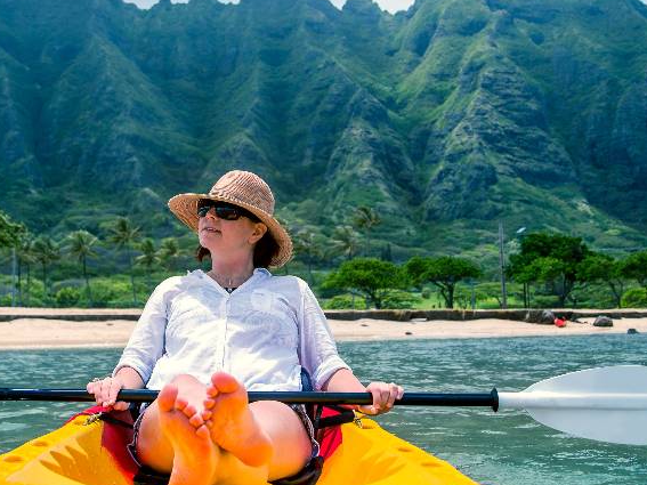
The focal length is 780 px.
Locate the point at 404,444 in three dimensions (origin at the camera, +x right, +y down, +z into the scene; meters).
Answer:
(0.33, 0.84, 3.30)

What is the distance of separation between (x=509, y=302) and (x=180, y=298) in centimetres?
6756

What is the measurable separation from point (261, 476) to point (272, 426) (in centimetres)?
21

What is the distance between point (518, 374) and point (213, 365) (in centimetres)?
1187

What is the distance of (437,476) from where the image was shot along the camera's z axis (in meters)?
2.67

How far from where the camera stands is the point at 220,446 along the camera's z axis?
7.18 ft

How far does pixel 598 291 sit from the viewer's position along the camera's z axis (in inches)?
3027

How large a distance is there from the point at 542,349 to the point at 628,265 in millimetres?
38102

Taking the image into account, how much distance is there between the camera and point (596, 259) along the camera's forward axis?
189 feet

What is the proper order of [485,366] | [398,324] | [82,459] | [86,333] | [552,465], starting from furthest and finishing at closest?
[398,324], [86,333], [485,366], [552,465], [82,459]

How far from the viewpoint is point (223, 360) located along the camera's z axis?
9.89 ft

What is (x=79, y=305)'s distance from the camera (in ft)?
228

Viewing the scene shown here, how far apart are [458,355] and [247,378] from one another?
1748 cm

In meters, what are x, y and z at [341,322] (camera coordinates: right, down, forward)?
(0.75, 3.49, 34.45)

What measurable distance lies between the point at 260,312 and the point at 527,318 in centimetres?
3561

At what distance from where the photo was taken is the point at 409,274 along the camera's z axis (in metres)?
59.0

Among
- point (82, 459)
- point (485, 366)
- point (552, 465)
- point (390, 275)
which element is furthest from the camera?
point (390, 275)

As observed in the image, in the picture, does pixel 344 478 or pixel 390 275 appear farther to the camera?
pixel 390 275

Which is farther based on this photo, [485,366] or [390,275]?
[390,275]

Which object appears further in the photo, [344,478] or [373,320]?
[373,320]

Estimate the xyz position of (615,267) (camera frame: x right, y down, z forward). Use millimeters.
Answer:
(20325, 1748, 57495)

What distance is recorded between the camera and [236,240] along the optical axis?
3344 millimetres

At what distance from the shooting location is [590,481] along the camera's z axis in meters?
5.48
